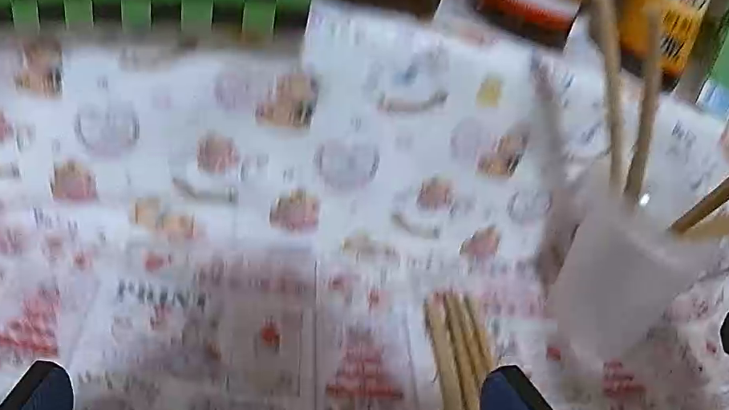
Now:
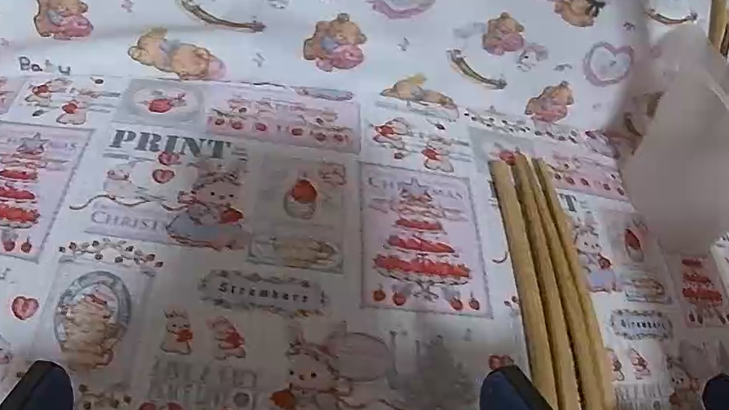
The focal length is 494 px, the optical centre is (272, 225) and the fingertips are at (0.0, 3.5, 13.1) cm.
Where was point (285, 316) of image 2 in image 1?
out of view
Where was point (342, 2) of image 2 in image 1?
[300, 178]
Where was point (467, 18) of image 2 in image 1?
[404, 184]
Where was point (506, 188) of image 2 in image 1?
[437, 322]
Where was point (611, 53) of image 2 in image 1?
[531, 196]
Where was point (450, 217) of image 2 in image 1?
[388, 350]
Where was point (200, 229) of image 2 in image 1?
[188, 364]
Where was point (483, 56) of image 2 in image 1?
[419, 212]
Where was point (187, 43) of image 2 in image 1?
[175, 212]
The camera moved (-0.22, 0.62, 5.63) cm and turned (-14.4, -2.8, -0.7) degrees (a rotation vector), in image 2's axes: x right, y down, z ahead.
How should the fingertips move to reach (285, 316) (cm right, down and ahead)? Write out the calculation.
Same point in image 1: out of view, so can't triangulate
Depth: about 16.9 cm
Right of the camera = (x - centre x) * depth / focal length = (285 - 272) * 16.9 / 494 = 0.4 cm
Down from the camera = (y - centre y) * depth / focal length = (316 - 225) * 16.9 / 494 = 3.1 cm
Offset = (right, down, depth) - fingertips = (0.4, 3.1, 16.9) - (0.0, 3.5, 13.1) = (0.4, -0.4, 3.8) cm
Would closing now pinch that exact spot? no
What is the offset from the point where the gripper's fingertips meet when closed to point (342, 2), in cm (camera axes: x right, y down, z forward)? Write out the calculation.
Same point in image 1: (300, 178)
Lens distortion: too large to triangulate
Depth: about 20.4 cm
Right of the camera: about 3.2 cm
Down from the camera: about -10.0 cm
Offset = (right, down, depth) - fingertips = (3.2, -10.0, 20.4) - (0.0, 3.5, 13.1) = (3.2, -13.5, 7.3) cm
Would closing now pinch that exact spot? no
